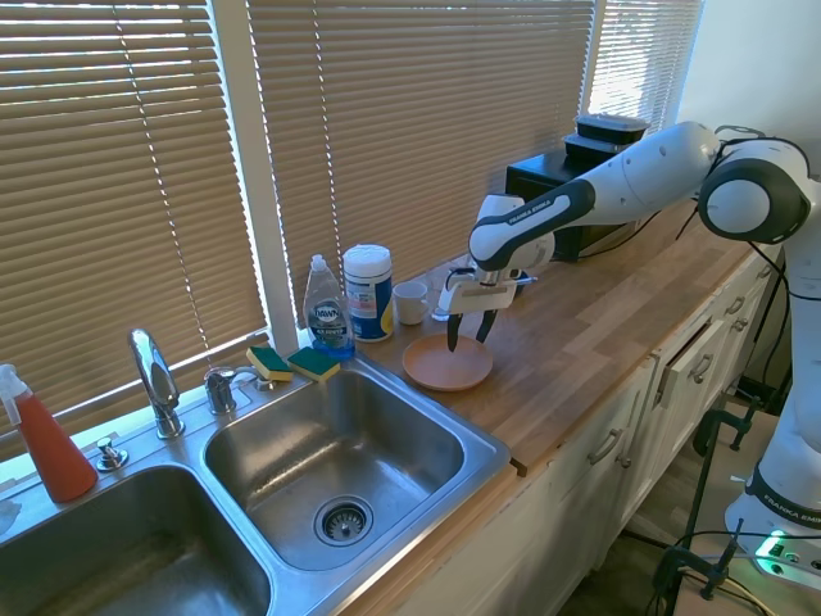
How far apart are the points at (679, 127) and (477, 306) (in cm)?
51.2
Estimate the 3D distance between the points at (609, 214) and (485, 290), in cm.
35.1
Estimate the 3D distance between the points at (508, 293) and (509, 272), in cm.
7.0
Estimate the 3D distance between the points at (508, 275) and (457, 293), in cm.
12.9
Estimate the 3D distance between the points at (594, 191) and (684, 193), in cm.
12.5
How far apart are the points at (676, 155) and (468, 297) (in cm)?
47.6
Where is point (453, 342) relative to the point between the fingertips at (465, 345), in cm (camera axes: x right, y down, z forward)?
-3.0, -1.2, -4.5
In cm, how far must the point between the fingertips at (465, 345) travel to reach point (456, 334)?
6.6
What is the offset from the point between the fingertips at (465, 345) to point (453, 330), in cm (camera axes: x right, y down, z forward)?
-3.1, -3.7, -5.6
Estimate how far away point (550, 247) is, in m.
0.979
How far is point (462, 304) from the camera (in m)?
1.076
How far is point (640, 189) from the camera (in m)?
0.766
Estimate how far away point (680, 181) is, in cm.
73.5
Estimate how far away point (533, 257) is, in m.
0.960
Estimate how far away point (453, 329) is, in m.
1.112
